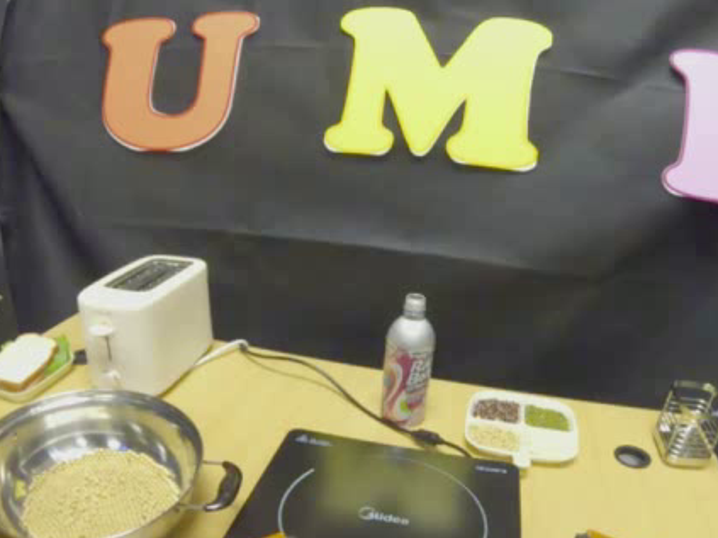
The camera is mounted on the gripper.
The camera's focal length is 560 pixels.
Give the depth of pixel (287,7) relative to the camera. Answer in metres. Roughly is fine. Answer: 0.88 metres
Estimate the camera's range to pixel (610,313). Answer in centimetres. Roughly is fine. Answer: 83 centimetres
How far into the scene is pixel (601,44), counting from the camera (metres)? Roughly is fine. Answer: 0.77 metres
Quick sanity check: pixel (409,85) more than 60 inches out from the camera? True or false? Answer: false
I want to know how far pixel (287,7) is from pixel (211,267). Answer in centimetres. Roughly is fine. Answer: 56 centimetres
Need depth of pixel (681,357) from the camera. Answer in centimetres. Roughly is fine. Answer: 80 centimetres
